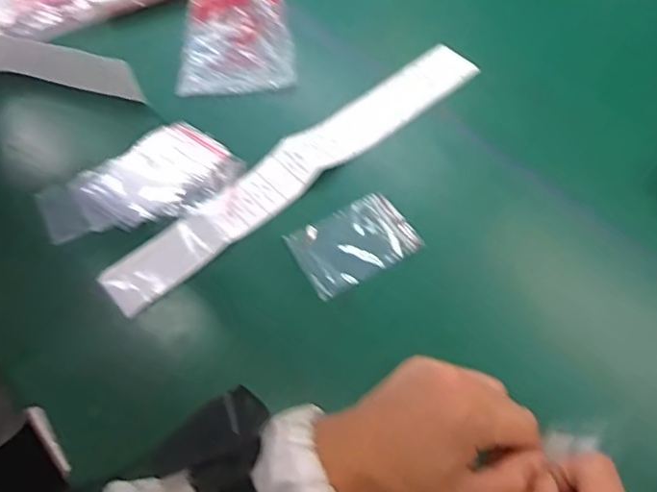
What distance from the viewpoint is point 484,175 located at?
2.111ft

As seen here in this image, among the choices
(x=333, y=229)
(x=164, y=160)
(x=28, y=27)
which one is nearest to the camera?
(x=333, y=229)

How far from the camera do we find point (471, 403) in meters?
0.321

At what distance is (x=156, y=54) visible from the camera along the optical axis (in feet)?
2.435

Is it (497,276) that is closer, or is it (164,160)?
(497,276)

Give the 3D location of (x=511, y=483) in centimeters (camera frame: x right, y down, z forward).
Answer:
(10.0, 13.0, 32.2)

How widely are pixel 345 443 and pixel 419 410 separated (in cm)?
4.6

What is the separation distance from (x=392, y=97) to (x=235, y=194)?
0.645 feet

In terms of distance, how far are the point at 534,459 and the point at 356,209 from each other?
28.3cm

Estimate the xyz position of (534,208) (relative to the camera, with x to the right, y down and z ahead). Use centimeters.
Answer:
(21.6, -4.0, 61.4)

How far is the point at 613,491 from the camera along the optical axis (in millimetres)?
307

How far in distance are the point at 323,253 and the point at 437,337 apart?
127mm

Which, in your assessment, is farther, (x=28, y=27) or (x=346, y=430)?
(x=28, y=27)

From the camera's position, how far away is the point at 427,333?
0.532 metres

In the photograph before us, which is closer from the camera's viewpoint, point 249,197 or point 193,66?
point 249,197

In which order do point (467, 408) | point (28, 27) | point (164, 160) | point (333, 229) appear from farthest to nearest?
point (28, 27), point (164, 160), point (333, 229), point (467, 408)

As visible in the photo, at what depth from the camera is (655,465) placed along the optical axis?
1.343ft

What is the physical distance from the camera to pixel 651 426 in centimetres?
42.9

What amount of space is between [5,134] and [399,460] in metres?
0.569

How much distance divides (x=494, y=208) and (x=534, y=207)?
0.044 m

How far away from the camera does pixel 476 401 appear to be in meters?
0.323

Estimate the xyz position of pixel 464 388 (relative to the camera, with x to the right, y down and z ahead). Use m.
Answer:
(0.075, 0.079, 0.326)

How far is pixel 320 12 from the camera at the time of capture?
0.811m
